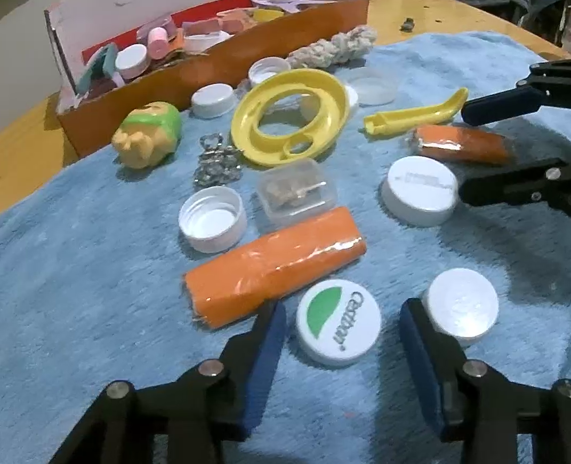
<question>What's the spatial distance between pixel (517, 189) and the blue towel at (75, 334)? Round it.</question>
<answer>22 cm</answer>
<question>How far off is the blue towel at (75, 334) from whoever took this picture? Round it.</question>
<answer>13 cm</answer>
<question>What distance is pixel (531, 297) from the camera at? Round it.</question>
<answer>12 cm</answer>
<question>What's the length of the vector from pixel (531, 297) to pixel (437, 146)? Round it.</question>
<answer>10 cm</answer>
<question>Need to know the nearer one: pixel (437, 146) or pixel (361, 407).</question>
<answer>pixel (361, 407)</answer>
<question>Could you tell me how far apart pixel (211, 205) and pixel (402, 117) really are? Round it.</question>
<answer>13 cm</answer>
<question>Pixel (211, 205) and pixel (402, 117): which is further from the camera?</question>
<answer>pixel (402, 117)</answer>
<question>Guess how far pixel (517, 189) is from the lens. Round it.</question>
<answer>12 cm</answer>
